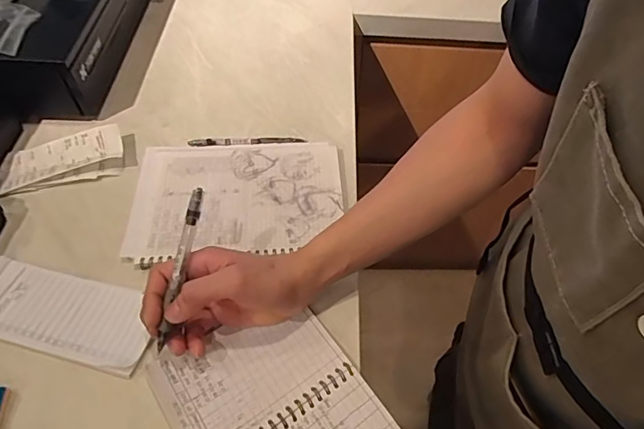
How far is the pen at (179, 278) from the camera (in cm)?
39.1
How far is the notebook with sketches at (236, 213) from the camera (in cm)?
52.1
